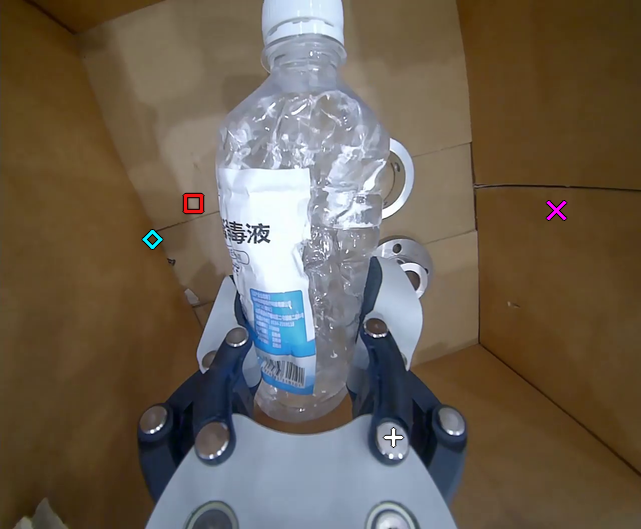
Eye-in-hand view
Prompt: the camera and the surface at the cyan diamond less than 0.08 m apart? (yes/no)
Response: No

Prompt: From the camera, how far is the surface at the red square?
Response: 0.162 m

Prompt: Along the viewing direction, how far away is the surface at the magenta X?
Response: 0.118 m

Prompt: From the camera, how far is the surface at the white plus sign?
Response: 0.057 m

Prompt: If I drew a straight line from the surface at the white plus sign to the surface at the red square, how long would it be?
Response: 0.166 m

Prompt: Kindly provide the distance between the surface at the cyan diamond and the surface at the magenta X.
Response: 0.237 m

